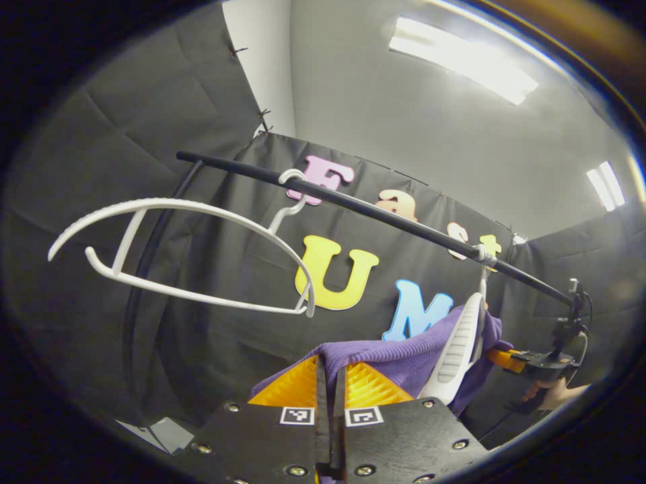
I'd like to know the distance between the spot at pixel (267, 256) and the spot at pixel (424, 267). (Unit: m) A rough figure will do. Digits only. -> 0.71
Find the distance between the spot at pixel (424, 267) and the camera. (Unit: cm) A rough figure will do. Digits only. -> 93
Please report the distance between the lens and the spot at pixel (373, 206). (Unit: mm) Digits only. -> 246
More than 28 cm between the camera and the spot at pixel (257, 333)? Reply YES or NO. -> YES.
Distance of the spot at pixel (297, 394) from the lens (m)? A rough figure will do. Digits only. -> 0.08
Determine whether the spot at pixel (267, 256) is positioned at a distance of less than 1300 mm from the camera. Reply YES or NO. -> YES.
